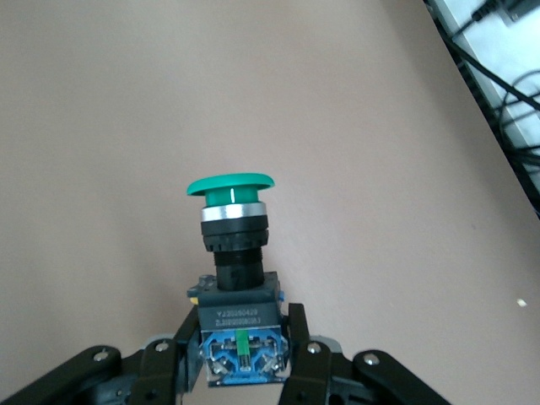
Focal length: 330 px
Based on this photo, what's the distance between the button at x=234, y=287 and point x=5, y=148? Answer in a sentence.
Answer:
The Euclidean distance from the button at x=234, y=287 to point x=5, y=148 measures 29.7 cm.
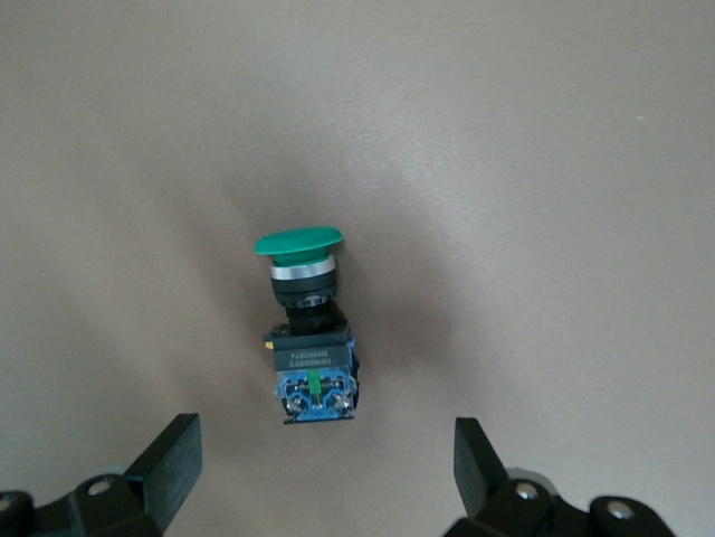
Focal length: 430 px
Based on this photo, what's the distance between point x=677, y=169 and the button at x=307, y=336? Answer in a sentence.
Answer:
The Euclidean distance from point x=677, y=169 to the button at x=307, y=336 measures 18.3 cm.
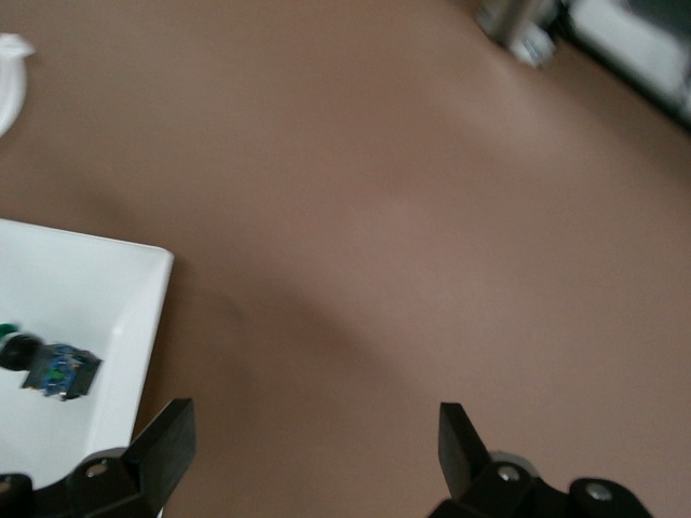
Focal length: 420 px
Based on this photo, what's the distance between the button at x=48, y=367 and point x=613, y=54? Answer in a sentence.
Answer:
The Euclidean distance from the button at x=48, y=367 to point x=613, y=54 measures 59.2 cm.
